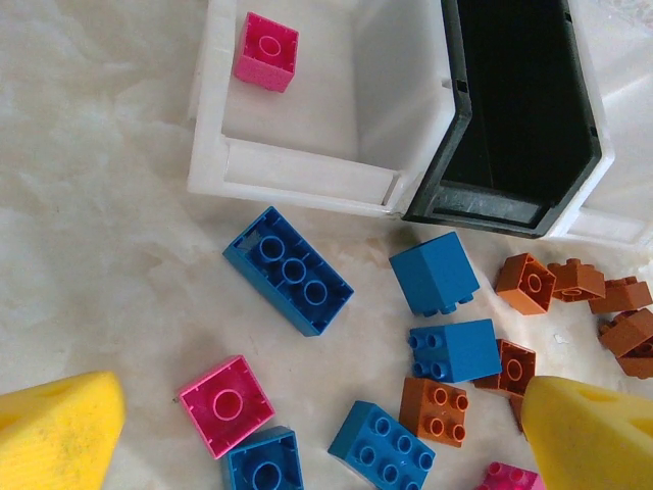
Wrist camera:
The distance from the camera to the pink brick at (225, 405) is 177 mm.
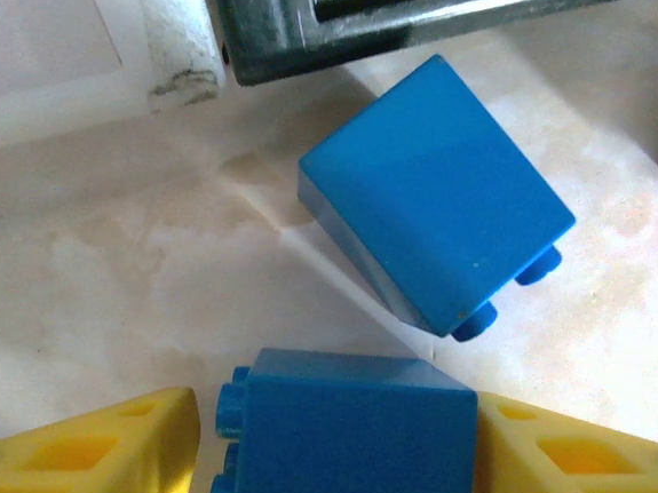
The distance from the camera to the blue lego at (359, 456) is 71 mm.
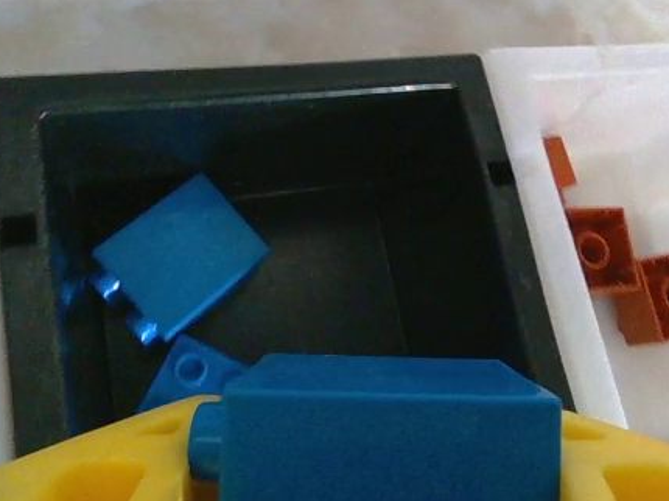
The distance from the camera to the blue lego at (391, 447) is 67 mm.
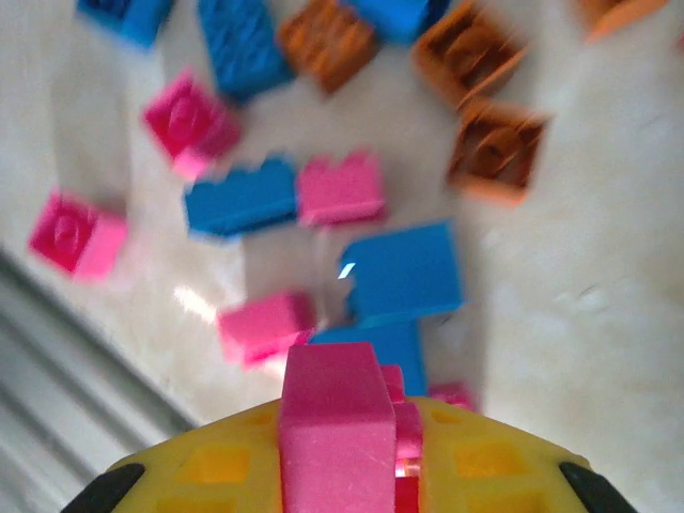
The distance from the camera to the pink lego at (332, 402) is 69 mm.
